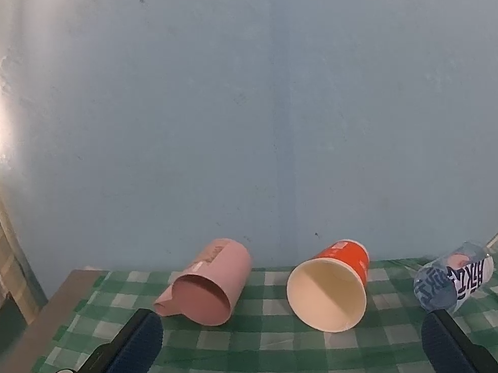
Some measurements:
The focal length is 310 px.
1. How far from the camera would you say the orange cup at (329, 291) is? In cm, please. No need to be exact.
Roughly 35 cm
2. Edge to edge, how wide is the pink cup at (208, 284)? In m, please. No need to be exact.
Roughly 0.07 m
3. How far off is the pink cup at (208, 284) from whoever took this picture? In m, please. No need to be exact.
Roughly 0.35 m
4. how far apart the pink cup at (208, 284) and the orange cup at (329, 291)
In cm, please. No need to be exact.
Roughly 14 cm
